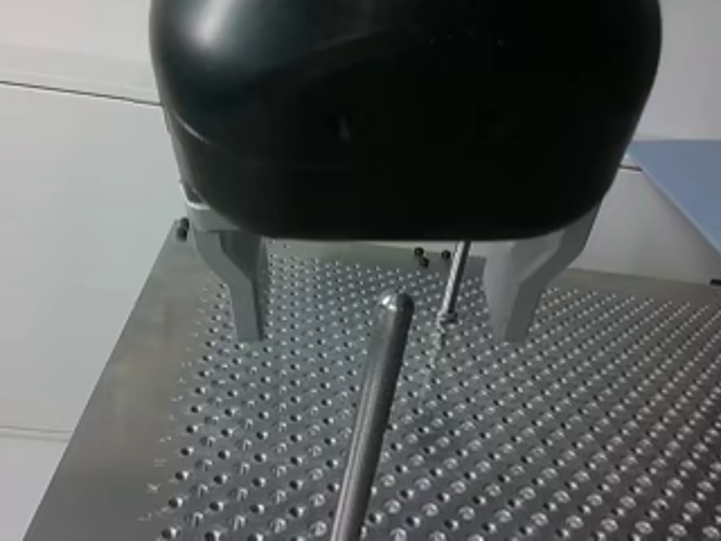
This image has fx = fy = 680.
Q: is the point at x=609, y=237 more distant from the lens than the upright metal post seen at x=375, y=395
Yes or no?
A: yes
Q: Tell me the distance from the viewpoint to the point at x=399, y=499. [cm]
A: 36.4 centimeters
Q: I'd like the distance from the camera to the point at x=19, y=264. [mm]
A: 1166 millimeters
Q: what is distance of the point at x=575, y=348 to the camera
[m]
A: 0.573 meters
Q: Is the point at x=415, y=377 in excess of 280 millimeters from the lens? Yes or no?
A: yes
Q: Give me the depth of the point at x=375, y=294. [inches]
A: 23.9 inches
